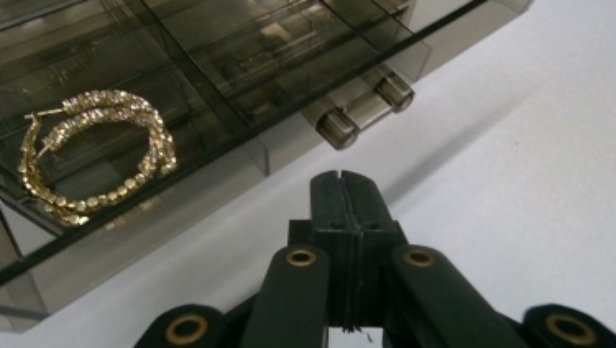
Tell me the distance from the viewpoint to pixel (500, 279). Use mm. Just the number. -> 175
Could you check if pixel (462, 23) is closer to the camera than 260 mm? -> Yes
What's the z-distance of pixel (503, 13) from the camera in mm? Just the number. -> 152
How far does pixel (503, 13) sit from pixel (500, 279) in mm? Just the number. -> 123
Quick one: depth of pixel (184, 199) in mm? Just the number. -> 93
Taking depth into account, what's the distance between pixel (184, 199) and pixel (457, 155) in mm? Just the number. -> 170
